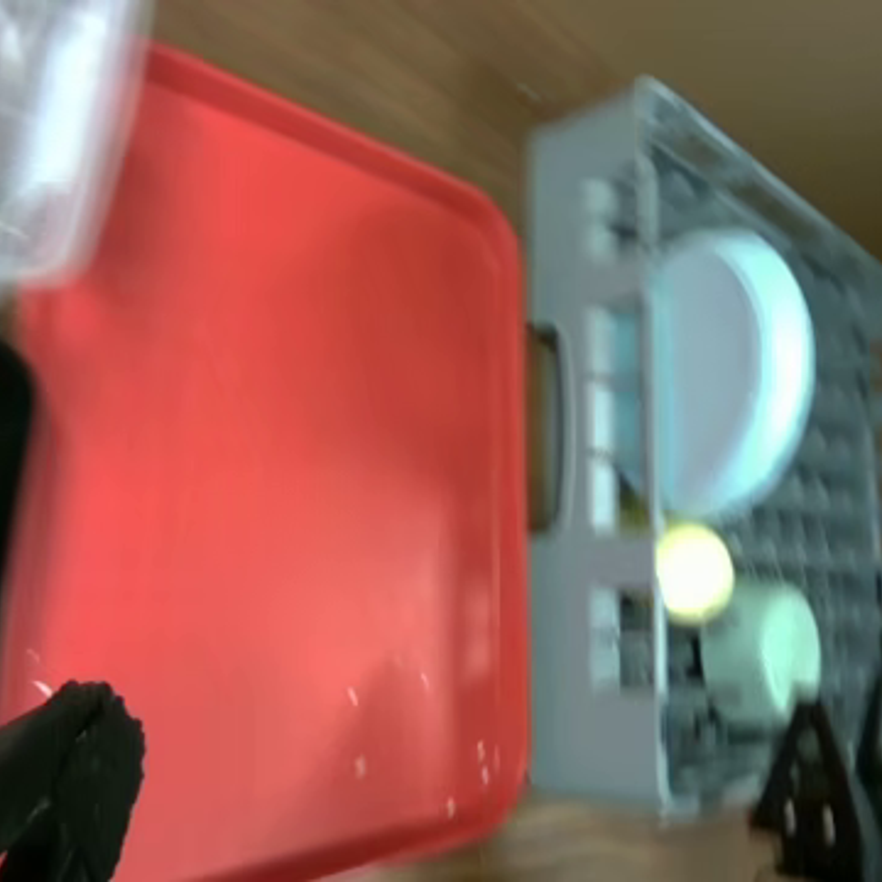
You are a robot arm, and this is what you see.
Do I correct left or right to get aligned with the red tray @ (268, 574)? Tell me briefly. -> Left!
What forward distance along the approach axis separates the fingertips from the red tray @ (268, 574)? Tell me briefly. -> 0.260m forward.
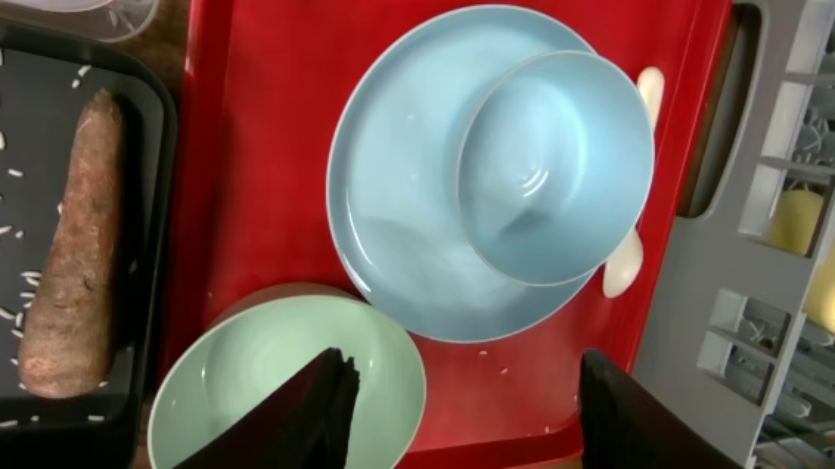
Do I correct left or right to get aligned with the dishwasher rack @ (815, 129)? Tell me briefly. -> Right!
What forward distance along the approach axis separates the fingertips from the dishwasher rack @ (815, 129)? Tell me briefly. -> 0.206m forward.
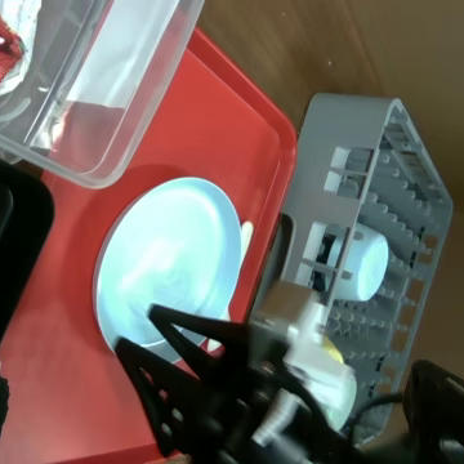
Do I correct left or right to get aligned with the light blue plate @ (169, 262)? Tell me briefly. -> Left!
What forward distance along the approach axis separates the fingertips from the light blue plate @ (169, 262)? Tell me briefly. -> 0.281m forward.
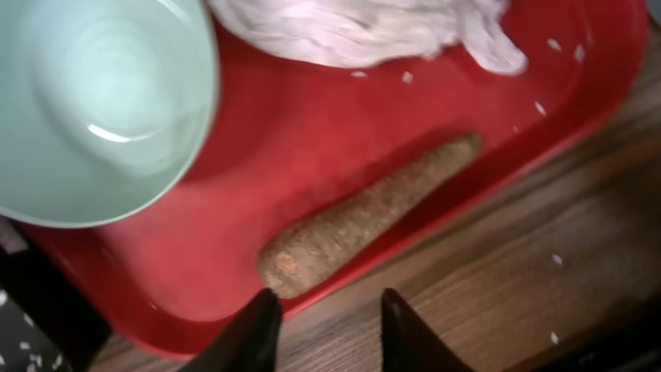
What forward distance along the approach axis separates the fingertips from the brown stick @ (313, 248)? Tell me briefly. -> 0.052m forward.
